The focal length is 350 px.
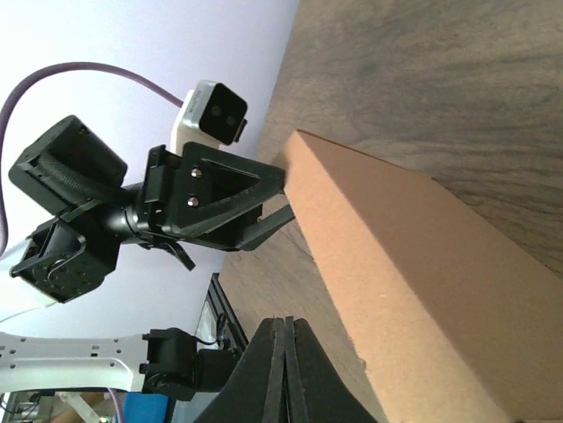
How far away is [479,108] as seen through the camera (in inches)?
10.43

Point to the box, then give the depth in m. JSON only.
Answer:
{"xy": [396, 256], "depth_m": 0.131}

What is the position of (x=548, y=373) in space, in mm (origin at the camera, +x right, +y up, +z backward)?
(77, -47, -101)

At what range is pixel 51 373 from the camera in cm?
42.9

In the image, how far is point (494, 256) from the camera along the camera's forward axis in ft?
0.570

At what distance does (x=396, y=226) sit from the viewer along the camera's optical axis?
157 millimetres

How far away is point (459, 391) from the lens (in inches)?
3.60

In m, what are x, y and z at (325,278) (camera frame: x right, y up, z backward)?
(0.019, -0.029, -0.151)

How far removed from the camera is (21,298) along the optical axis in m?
0.336

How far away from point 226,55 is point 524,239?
68.6cm

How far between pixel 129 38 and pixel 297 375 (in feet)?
2.510

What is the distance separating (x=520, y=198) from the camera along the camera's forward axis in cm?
22.2

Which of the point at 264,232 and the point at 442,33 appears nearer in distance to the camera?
the point at 264,232

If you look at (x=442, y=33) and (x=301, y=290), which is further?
(x=301, y=290)

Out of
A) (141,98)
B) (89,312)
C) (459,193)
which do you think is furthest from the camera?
(89,312)

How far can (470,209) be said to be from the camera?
25.1 centimetres

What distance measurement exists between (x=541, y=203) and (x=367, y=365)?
17.0cm

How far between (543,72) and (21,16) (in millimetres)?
770
